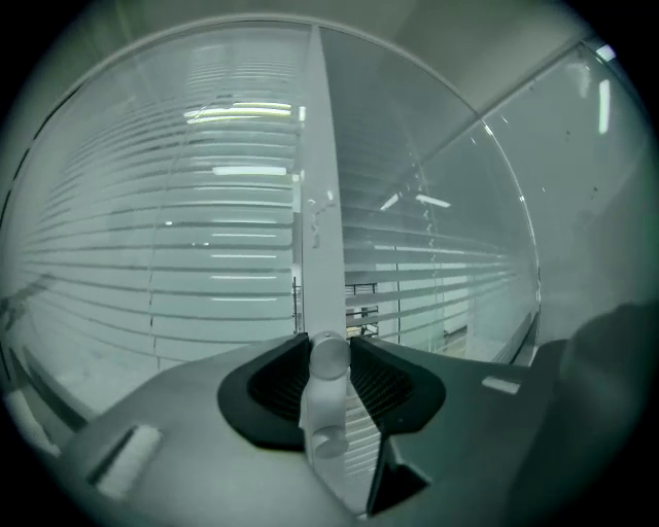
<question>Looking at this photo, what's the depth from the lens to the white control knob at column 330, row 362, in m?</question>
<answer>0.099 m</answer>
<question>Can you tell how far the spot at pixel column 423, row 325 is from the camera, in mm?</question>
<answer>194 mm</answer>
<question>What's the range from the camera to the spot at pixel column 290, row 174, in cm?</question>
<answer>16.9 cm</answer>
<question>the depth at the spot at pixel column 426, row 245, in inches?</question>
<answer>8.5 in</answer>
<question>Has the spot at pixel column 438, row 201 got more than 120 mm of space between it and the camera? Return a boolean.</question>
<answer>True</answer>
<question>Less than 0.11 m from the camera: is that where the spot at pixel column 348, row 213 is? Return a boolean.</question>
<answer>False</answer>
